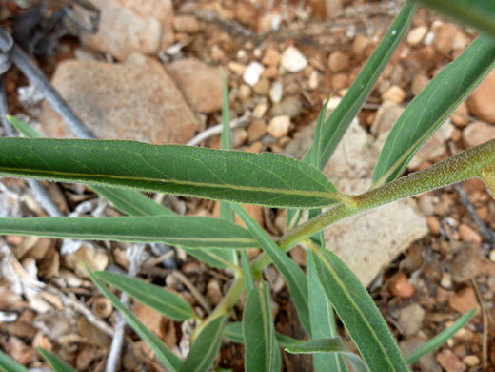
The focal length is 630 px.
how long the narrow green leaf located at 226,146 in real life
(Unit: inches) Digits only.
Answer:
3.6
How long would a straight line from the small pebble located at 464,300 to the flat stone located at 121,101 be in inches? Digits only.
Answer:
8.3
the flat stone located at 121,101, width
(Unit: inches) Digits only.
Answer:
1.8
